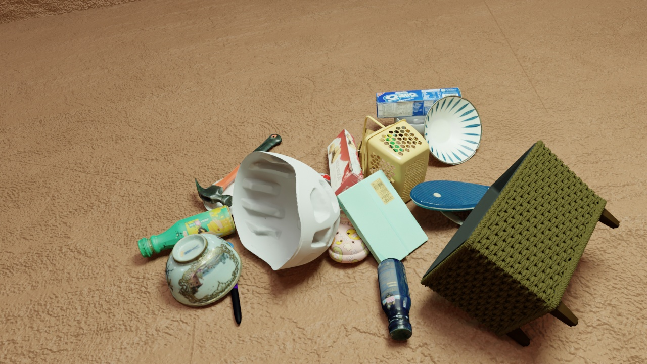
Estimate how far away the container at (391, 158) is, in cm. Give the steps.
Edge pixels: (404, 120), (404, 202)
Physical size ~ 19.4 cm
Size in pixels = 202 - 120 = 82 px
Focal length ~ 460 px
Distance from the camera = focal length * physical size / size in pixels = 460 * 19.4 / 82 = 108.8 cm
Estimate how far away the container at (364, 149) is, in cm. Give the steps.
Edge pixels: (380, 128), (364, 170)
Physical size ~ 11.8 cm
Size in pixels = sqrt((380 - 364)**2 + (170 - 128)**2) = 45 px
Distance from the camera = focal length * physical size / size in pixels = 460 * 11.8 / 45 = 120.6 cm
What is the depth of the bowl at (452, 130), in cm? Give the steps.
Edge pixels: (452, 95), (452, 165)
Physical size ~ 18.2 cm
Size in pixels = 165 - 95 = 70 px
Distance from the camera = focal length * physical size / size in pixels = 460 * 18.2 / 70 = 119.6 cm
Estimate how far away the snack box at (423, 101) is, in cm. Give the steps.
Edge pixels: (376, 101), (461, 96)
Physical size ~ 23.3 cm
Size in pixels = sqrt((461 - 376)**2 + (101 - 96)**2) = 85 px
Distance from the camera = focal length * physical size / size in pixels = 460 * 23.3 / 85 = 126.1 cm
